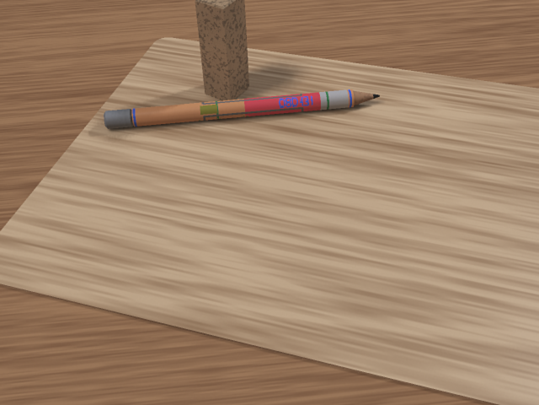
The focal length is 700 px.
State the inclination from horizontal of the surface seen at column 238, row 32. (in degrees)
90
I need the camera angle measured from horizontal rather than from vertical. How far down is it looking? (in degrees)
43
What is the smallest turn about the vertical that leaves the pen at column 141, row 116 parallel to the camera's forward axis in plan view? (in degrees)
85
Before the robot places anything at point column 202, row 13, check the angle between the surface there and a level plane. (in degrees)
90
